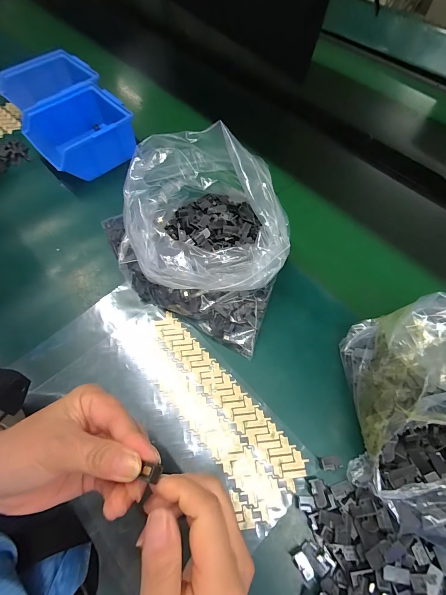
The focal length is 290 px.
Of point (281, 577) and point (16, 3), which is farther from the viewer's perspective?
point (16, 3)

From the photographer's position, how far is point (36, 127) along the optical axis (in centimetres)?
46.3

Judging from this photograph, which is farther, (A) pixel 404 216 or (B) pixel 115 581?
(A) pixel 404 216

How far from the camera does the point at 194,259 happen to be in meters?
0.32

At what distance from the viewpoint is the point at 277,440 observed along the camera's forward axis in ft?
0.94

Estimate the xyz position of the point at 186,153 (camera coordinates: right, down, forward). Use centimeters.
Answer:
(-4.3, -17.1, 34.9)

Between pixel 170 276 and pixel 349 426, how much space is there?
236 mm

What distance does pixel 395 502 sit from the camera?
0.23 metres

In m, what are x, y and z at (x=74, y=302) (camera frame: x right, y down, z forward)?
(-0.184, 0.006, 0.364)

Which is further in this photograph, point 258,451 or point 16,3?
point 16,3

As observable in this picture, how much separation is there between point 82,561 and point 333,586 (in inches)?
9.57

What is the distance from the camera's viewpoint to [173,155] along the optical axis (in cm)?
34.0

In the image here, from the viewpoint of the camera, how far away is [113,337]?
0.34 m

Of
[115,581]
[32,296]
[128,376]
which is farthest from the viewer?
[32,296]

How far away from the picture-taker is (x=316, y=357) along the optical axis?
32.3cm

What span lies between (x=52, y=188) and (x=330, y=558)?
1.851 ft

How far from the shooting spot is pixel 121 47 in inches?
28.89

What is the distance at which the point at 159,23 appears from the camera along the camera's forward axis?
2.379 ft

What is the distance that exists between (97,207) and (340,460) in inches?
17.39

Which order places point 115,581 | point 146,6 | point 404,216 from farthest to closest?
1. point 146,6
2. point 404,216
3. point 115,581

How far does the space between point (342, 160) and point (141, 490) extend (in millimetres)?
583

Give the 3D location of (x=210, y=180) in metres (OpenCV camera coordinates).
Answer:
(-0.016, -0.145, 0.362)

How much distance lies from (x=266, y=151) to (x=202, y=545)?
0.67 meters
